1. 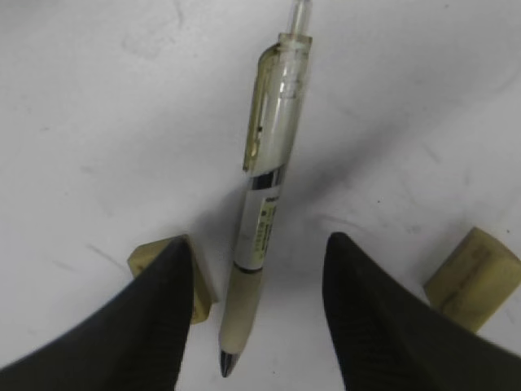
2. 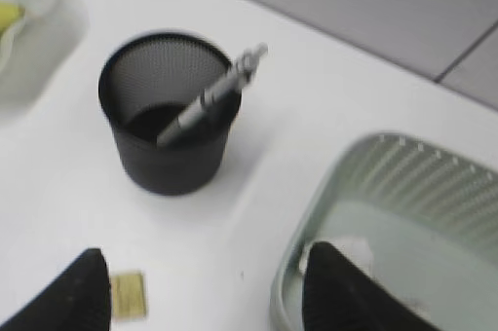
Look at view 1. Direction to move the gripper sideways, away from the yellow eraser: left.
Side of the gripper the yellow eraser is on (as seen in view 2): left
